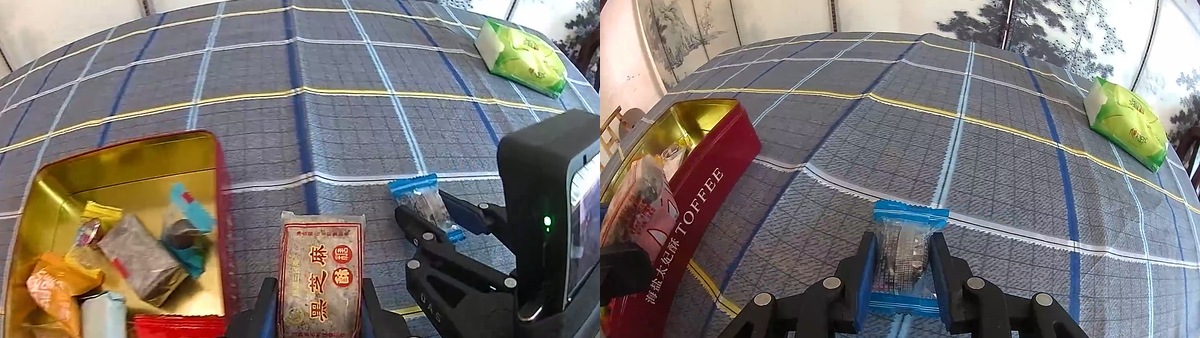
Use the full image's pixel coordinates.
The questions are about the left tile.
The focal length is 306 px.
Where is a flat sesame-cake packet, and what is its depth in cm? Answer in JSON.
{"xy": [321, 270], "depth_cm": 10.8}
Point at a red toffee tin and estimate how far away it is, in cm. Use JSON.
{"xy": [122, 160], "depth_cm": 20.3}
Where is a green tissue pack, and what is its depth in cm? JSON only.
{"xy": [522, 58], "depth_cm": 31.2}
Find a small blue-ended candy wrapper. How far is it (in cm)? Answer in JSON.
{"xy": [413, 190], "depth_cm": 22.5}
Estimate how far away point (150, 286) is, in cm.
16.5
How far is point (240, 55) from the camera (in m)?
0.326
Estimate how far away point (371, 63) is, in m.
0.329
